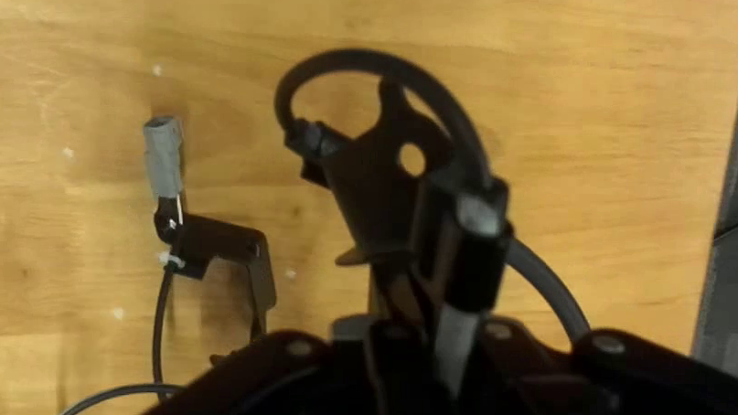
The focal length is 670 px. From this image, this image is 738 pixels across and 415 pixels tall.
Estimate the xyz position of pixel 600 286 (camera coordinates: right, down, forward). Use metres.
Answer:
(0.143, 0.050, 0.437)

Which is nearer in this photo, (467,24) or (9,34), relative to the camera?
(9,34)

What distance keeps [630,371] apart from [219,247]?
9.81 inches

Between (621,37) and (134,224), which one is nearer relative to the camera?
(134,224)

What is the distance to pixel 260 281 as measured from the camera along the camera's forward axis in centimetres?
34.6

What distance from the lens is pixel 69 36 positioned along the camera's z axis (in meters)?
0.312

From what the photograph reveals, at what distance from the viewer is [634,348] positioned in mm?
125

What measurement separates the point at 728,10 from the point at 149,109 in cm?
34.0

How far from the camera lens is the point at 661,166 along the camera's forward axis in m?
0.435

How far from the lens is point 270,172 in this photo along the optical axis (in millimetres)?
355

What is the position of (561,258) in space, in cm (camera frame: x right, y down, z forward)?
(11.6, 3.2, 42.4)

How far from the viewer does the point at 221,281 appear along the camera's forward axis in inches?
14.05

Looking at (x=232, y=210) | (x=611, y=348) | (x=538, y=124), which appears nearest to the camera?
(x=611, y=348)

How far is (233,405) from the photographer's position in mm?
100

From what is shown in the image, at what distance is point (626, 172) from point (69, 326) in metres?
0.335

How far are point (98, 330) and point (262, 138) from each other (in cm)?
13.4

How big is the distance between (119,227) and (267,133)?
91 millimetres

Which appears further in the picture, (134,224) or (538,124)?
(538,124)

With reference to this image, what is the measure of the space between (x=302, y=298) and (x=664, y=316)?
0.243m

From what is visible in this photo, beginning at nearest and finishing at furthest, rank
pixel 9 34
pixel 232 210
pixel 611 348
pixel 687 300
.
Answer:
pixel 611 348 < pixel 9 34 < pixel 232 210 < pixel 687 300

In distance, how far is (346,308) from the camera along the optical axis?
1.256ft

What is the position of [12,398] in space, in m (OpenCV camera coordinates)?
(-0.187, 0.100, 0.329)

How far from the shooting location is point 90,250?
33.1cm
